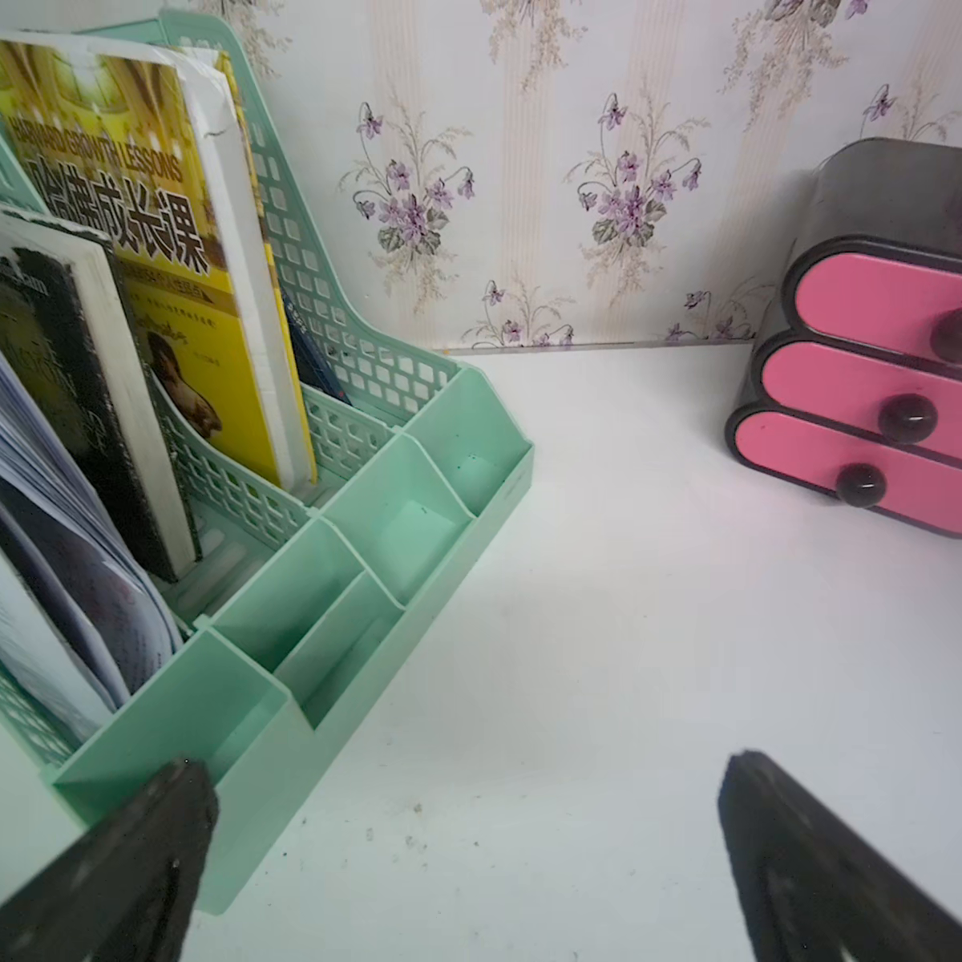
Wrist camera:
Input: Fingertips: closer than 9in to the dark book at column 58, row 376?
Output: Nope.
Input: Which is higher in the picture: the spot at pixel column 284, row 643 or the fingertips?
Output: The spot at pixel column 284, row 643.
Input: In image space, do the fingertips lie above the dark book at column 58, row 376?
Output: Nope.
